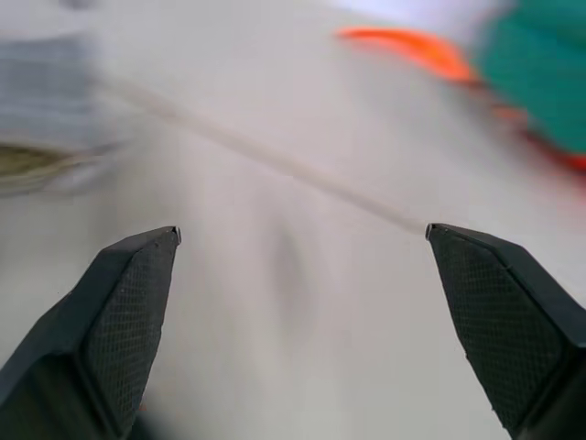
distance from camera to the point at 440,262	9.6 cm
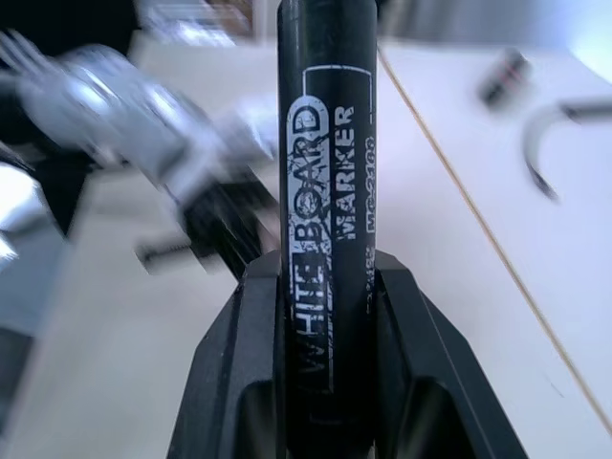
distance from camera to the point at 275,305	6.8 cm
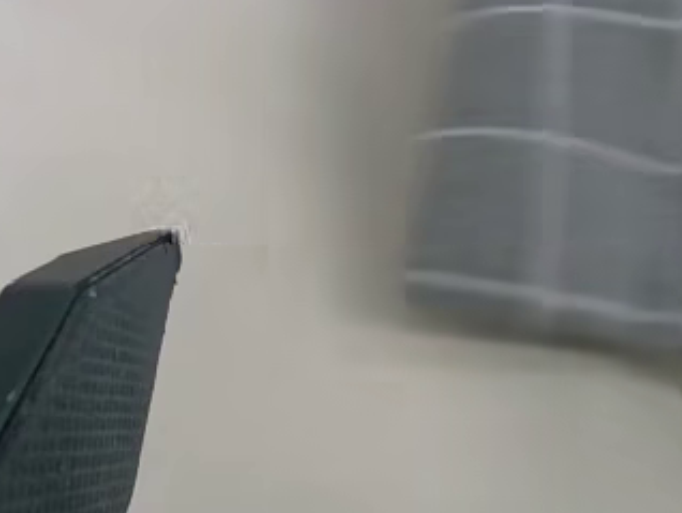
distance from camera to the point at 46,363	6.8 cm
